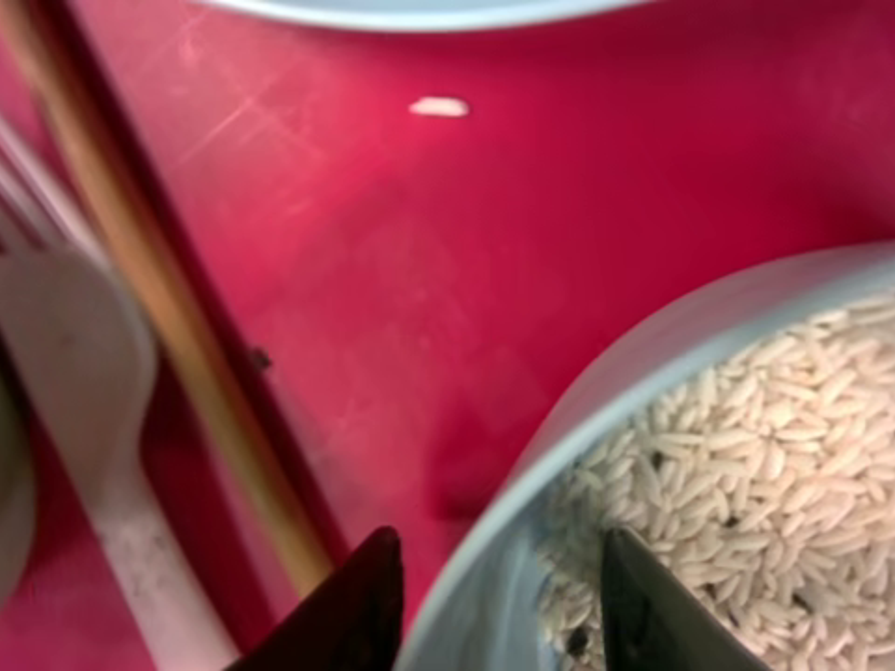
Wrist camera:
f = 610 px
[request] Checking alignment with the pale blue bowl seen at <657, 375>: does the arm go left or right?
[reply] right
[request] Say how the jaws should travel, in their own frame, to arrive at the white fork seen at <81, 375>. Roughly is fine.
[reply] left by 7 cm, up by 2 cm and forward by 2 cm
